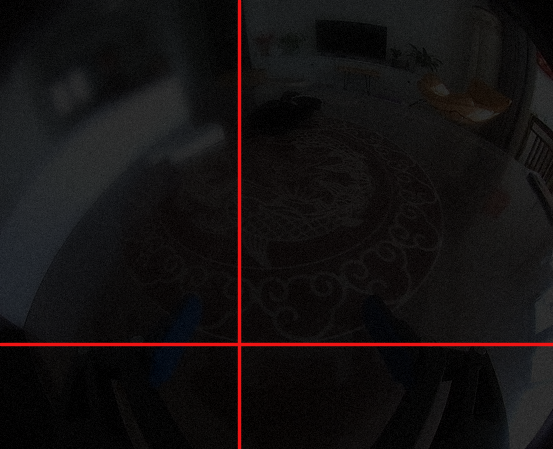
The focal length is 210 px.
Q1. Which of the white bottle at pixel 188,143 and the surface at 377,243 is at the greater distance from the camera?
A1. The white bottle at pixel 188,143

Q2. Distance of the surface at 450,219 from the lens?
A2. Around 15.7cm

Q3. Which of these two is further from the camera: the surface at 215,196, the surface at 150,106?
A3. The surface at 150,106

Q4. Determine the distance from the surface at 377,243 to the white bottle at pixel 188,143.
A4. Around 24.7cm

